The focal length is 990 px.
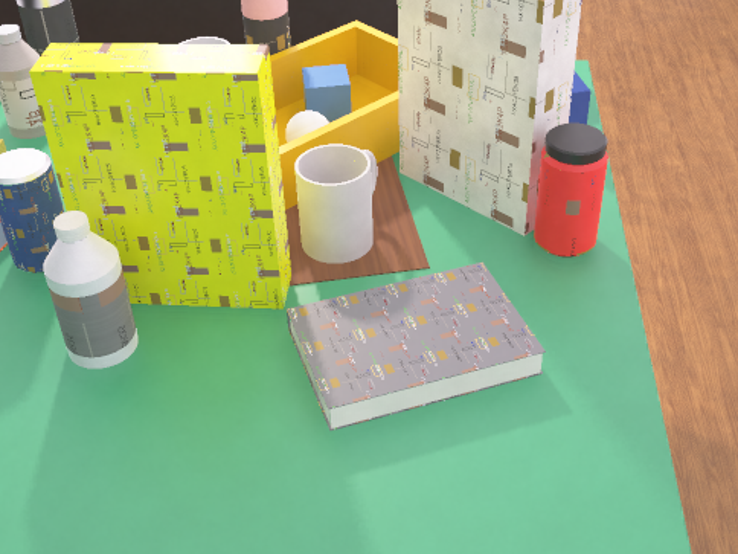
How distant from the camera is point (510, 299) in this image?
100.7 cm

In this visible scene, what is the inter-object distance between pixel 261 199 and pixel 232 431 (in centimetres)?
21.4

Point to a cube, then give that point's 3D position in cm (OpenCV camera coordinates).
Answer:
(327, 90), at (-5.3, -23.5, 124.5)

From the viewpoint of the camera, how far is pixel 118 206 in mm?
938

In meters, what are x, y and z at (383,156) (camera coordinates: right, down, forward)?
(0.018, -0.148, 1.213)

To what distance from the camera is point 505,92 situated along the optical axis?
39.64 inches

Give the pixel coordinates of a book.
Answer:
[412, 344]

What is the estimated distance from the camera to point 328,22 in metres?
1.700

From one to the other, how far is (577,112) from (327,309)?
440mm

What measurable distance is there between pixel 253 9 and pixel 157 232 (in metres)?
0.435

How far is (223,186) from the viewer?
91.3cm

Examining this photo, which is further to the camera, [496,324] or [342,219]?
[342,219]

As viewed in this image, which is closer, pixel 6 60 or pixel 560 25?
pixel 560 25

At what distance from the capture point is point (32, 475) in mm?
846

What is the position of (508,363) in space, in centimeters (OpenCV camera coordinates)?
(12.7, 7.9, 90.2)

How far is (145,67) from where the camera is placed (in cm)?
85.0

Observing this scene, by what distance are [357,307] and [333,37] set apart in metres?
0.504

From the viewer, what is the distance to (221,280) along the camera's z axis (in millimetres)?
985

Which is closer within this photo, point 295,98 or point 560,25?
point 560,25

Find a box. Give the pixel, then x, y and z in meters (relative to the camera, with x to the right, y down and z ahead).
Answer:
(173, 165), at (-0.180, -0.102, 0.903)
